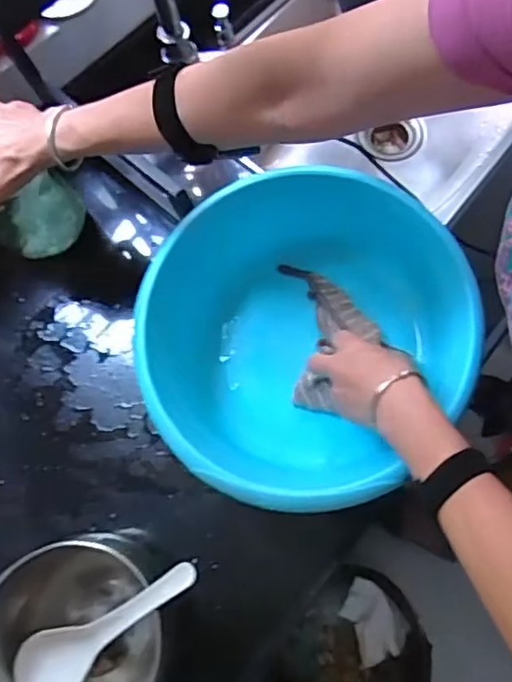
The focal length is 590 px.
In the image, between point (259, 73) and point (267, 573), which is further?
point (267, 573)

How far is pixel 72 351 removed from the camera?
687 millimetres

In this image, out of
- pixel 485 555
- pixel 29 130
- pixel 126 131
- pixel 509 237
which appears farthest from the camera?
pixel 29 130

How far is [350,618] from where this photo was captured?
3.542 feet

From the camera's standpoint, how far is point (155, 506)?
2.074 feet

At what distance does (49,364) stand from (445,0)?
553 millimetres

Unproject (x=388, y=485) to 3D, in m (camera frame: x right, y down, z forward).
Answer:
(0.110, 0.112, 0.490)

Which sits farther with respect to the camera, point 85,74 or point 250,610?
point 85,74

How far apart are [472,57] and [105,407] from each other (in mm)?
516

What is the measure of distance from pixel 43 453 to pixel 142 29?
509 millimetres

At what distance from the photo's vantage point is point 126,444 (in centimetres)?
65.3

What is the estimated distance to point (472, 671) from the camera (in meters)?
1.15

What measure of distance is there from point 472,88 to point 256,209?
1.046 ft

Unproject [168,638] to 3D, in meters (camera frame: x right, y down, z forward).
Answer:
(-0.071, 0.255, 0.586)

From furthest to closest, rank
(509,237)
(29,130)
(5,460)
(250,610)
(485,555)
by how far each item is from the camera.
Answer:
(5,460) > (250,610) > (29,130) > (485,555) > (509,237)

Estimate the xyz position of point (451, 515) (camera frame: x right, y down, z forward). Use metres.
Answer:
(0.136, 0.116, 0.413)

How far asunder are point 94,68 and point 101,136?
0.33 m

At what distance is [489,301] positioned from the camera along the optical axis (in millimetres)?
693

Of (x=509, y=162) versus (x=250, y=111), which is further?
(x=509, y=162)

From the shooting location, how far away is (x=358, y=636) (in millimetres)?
1074

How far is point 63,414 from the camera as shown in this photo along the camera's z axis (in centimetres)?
67.3

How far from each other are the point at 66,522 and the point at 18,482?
0.214 feet

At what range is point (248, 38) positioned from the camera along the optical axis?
800mm
